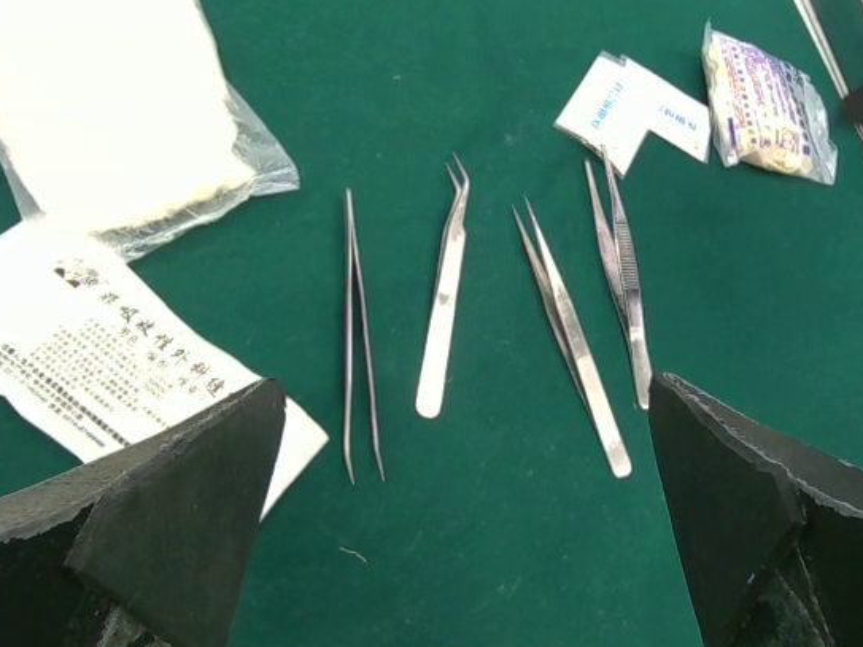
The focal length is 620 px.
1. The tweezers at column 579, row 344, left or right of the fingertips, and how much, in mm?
Roughly 44mm right for the tweezers at column 579, row 344.
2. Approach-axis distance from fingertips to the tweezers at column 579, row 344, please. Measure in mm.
Estimated 87mm.
